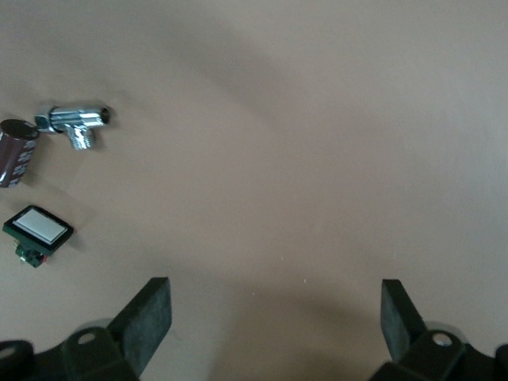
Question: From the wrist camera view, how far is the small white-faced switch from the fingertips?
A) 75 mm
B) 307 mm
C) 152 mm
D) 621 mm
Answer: B

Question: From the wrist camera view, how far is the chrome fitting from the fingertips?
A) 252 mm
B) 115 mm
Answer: A

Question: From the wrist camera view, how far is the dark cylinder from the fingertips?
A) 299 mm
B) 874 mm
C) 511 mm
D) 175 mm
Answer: A

